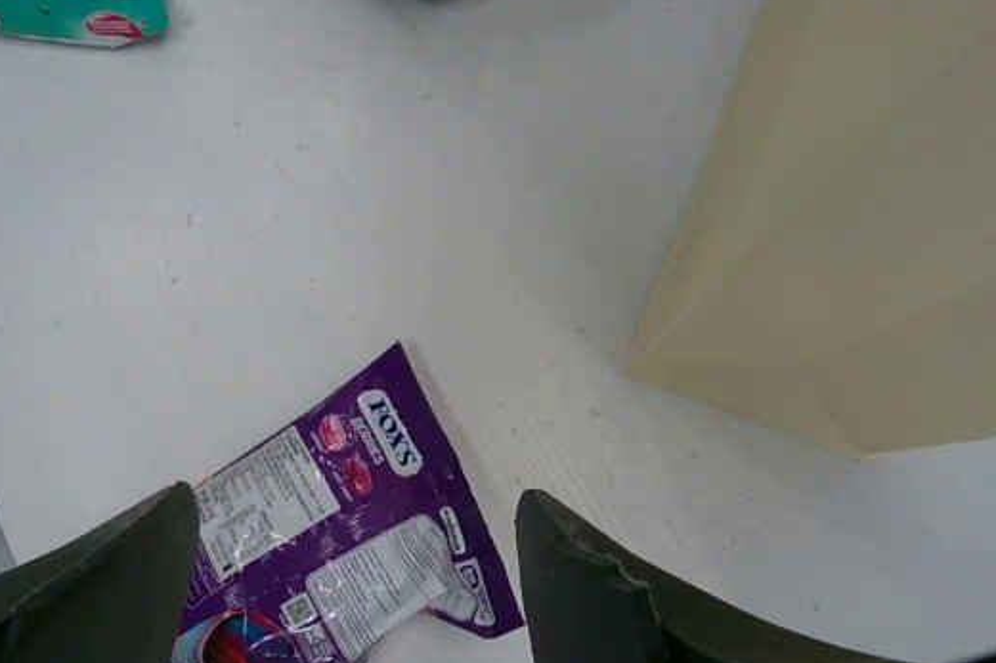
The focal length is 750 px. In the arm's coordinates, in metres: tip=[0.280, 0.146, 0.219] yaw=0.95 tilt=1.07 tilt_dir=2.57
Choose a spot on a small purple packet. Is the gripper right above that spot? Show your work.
Small purple packet: pixel (345, 528)
Where the gripper would land: (412, 535)
Offset right in the image ≈ -0.028 m
Offset up in the image ≈ 0.003 m
Image right, in the arm's axes = (cos(yaw), sin(yaw)) = (cos(0.95), sin(0.95)) = (0.582, 0.813)
Image up, in the arm's axes = (-sin(yaw), cos(yaw)) = (-0.813, 0.582)
Move = offset right * image right + offset up * image up = -0.028 * (0.582, 0.813) + 0.003 * (-0.813, 0.582) = (-0.019, -0.021) m
New position = tip + move = (0.280, 0.146) + (-0.019, -0.021) = (0.261, 0.125) m
Distance to move = sqrt((-0.019)^2 + (-0.021)^2) = 0.028 m
Lined up (within 0.02 m)? 0.028 >= 0.02, so no
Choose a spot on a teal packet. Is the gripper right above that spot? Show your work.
Teal packet: pixel (90, 0)
Where the gripper would land: (412, 535)
Offset right in the image ≈ -0.166 m
Offset up in the image ≈ 0.272 m
Image right, in the arm's axes = (cos(yaw), sin(yaw)) = (cos(0.95), sin(0.95)) = (0.582, 0.813)
Image up, in the arm's axes = (-sin(yaw), cos(yaw)) = (-0.813, 0.582)
Move = offset right * image right + offset up * image up = -0.166 * (0.582, 0.813) + 0.272 * (-0.813, 0.582) = (-0.318, 0.023) m
New position = tip + move = (0.280, 0.146) + (-0.318, 0.023) = (-0.038, 0.169) m
Distance to move = sqrt((-0.318)^2 + 0.023^2) = 0.319 m
Lined up (within 0.02 m)? 0.319 >= 0.02, so no
